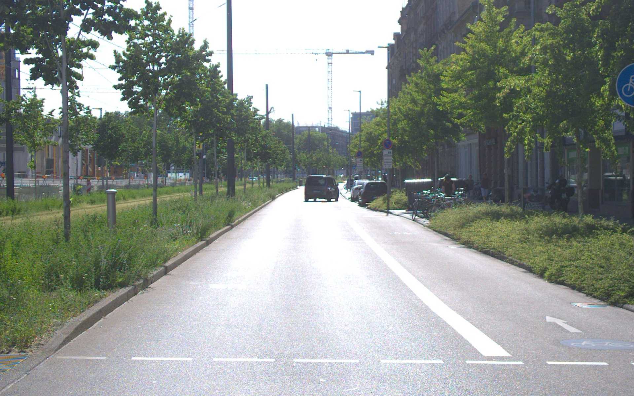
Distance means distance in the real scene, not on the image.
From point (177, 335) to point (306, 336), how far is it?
1281 mm

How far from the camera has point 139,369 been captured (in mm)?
9128

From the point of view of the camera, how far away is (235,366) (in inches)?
374

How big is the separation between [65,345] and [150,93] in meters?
16.6

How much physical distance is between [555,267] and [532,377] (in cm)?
1001

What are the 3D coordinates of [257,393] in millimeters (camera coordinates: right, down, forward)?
(-414, 1426, 8138)

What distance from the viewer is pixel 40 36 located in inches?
636

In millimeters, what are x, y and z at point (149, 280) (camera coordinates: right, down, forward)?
(-2206, 1148, 15128)

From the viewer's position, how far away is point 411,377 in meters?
8.91

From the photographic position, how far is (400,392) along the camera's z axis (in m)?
8.30

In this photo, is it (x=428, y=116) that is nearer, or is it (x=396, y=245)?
(x=396, y=245)

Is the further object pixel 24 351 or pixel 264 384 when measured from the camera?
pixel 24 351

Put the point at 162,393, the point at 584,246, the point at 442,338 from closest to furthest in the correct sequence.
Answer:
the point at 162,393 < the point at 442,338 < the point at 584,246

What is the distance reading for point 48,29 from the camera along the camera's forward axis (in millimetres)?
15964

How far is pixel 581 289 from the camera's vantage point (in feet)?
55.5

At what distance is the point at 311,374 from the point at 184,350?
5.06 ft

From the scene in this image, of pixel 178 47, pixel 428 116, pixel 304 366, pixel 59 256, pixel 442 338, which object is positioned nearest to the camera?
pixel 304 366

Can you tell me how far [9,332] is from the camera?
10323 mm

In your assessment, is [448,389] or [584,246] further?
[584,246]

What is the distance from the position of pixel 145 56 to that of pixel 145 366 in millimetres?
17403

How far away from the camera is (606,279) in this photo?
1598cm

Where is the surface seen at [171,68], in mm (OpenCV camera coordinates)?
(-3233, -2816, 25554)

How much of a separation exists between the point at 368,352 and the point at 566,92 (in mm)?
17429
